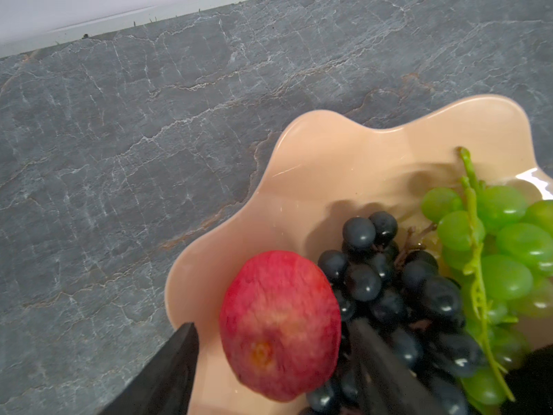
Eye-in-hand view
<question>Give me the direct distance from the mottled red apple @ x=280, y=323 to the spot at pixel x=236, y=106. A rough figure will do. Don't use digits.</question>
<answer>One hundred sixty-four millimetres</answer>
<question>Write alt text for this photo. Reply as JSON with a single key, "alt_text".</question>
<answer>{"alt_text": "A wavy-edged, peach-coloured bowl of fruit seen from above, with a red fruit, dark grapes and green grapes."}</answer>
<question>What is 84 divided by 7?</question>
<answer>84 divided by 7 is 12.</answer>
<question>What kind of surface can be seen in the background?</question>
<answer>It is a grey surface with a marble-like pattern of pale and brownish veins.</answer>
<question>How far away does the mottled red apple @ x=280, y=323 sit from the point where this was shot? A rough figure will do. Don't use digits.</question>
<answer>Ninety-four millimetres</answer>
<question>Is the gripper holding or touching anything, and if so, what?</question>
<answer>The gripper's two dark fingers are on either side of a round red fruit, but it isn't clear whether they are touching it.</answer>
<question>Estimate the camera's range to the spot at pixel x=422, y=219. A rough figure will do. Don't use digits.</question>
<answer>One hundred fifty-three millimetres</answer>
